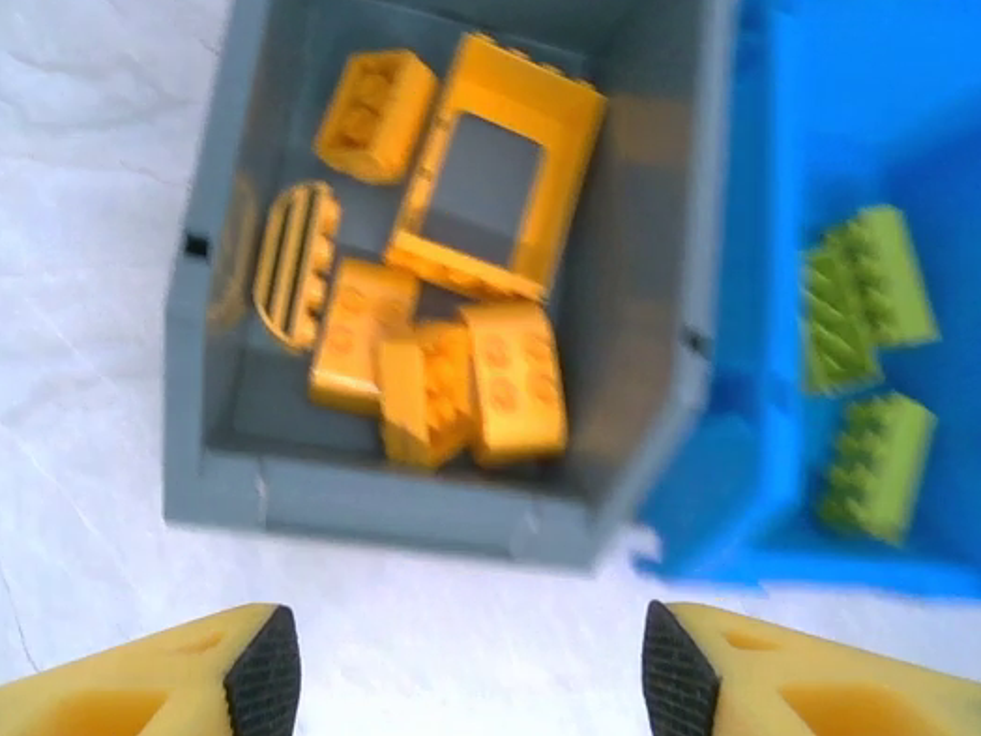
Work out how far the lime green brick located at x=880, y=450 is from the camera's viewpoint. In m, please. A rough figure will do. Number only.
0.32

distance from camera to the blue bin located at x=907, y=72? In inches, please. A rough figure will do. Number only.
12

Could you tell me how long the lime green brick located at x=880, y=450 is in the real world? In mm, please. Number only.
64

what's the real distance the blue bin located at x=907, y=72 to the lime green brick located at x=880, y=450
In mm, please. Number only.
164

